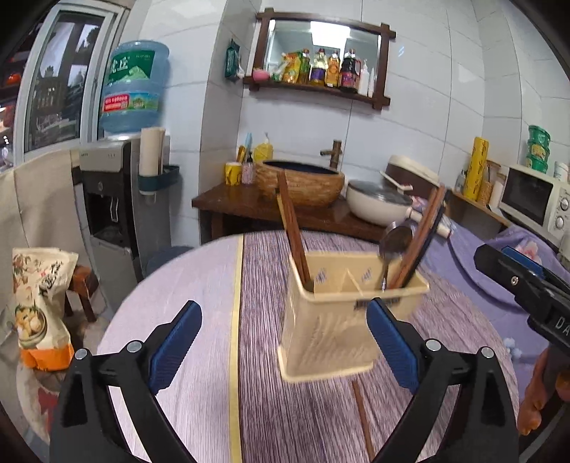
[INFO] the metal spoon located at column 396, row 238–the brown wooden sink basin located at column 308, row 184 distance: 57.2 centimeters
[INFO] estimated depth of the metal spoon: 22.1 centimeters
